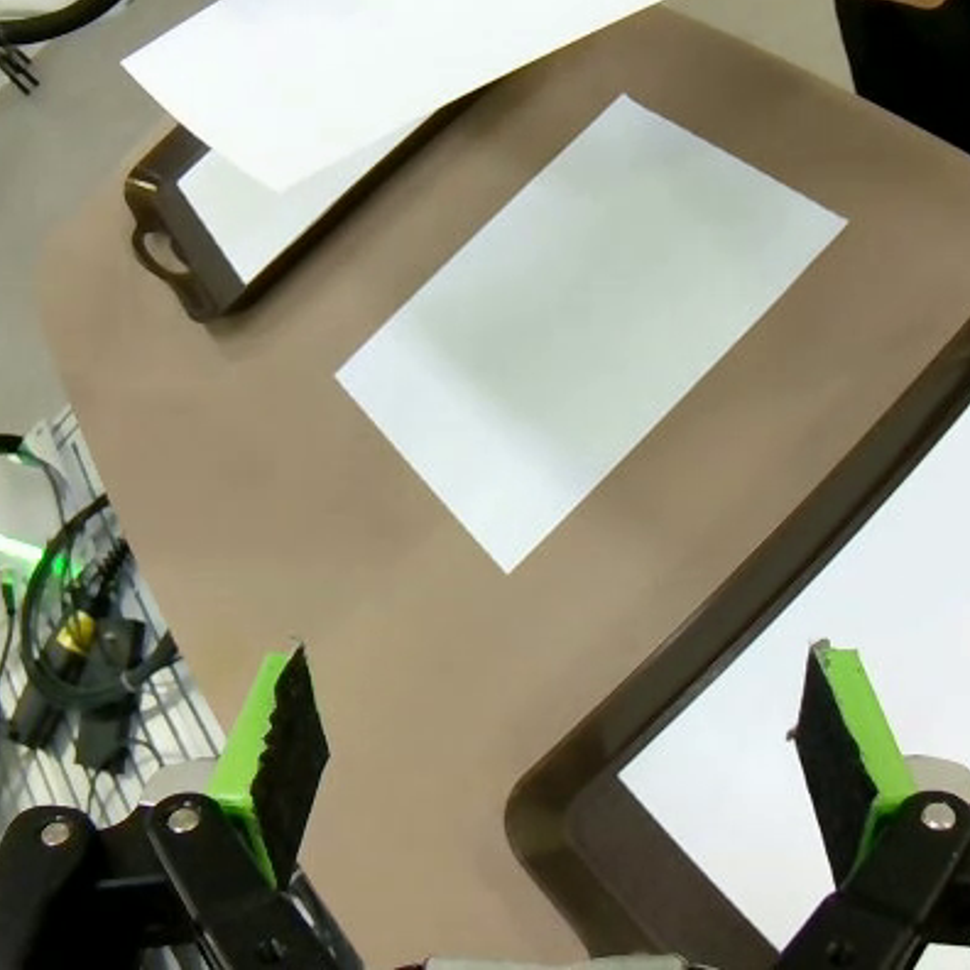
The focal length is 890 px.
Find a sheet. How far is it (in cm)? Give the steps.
Pixel: (613, 282)
Edges: (419, 476), (733, 157)
Apparent span = sqrt((733 - 419)^2 + (476 - 157)^2) = 448 px
Real span ≈ 29.5 cm
Distance = focal length * real span / apparent span = 890 * 29.5 / 448 = 58.6 cm
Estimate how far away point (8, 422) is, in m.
2.187
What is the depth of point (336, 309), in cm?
64.0
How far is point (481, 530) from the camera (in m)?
0.516
